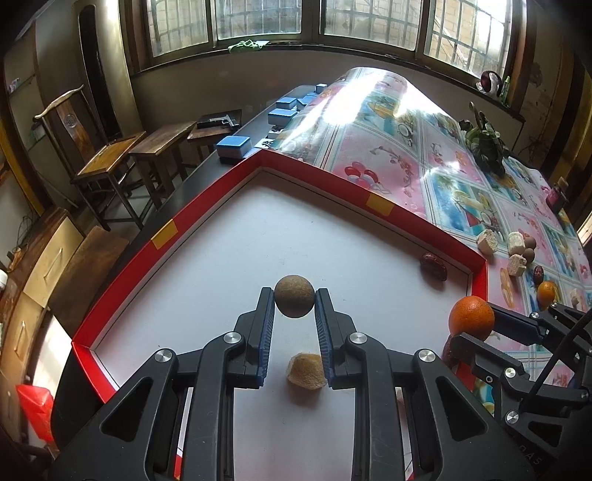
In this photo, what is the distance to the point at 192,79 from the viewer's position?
3.588 feet

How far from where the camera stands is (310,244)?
0.629 feet

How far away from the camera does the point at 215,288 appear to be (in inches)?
6.39

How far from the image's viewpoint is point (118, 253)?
0.541 meters

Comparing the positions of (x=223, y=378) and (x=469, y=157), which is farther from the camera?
(x=469, y=157)

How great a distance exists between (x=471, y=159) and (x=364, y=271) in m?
0.415

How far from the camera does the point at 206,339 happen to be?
14.0 centimetres

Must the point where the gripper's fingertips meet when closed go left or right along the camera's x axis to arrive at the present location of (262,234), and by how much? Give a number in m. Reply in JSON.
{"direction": "left", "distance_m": 0.026}

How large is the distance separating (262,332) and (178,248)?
13.4 cm

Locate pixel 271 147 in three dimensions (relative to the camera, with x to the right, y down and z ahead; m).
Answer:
(-0.028, -0.121, 0.274)

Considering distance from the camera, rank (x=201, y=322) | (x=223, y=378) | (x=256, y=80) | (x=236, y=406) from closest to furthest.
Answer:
1. (x=223, y=378)
2. (x=236, y=406)
3. (x=201, y=322)
4. (x=256, y=80)

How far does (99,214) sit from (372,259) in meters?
1.724

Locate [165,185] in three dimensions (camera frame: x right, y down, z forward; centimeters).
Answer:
(-71.0, -31.4, 109.4)

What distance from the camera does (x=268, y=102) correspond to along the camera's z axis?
1.169m

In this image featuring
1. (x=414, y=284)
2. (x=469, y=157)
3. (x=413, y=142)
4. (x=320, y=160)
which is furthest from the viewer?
(x=469, y=157)

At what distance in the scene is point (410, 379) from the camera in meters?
0.063

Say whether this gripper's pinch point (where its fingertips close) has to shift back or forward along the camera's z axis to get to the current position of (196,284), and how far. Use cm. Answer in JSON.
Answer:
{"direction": "forward", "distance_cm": 3.3}

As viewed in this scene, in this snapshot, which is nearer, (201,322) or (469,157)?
(201,322)

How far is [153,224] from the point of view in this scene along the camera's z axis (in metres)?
0.215

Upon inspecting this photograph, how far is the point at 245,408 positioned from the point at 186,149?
159.2 cm

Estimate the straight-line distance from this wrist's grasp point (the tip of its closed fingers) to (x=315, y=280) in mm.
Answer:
45

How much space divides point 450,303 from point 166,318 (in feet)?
0.774

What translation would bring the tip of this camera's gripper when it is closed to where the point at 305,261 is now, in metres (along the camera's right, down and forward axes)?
(0.010, -0.019, 0.051)

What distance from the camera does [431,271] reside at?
17.5 cm

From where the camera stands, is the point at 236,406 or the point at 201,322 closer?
the point at 236,406

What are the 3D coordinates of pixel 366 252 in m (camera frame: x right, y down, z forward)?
(0.063, 0.009, 0.191)

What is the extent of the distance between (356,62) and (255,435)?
134.7 centimetres
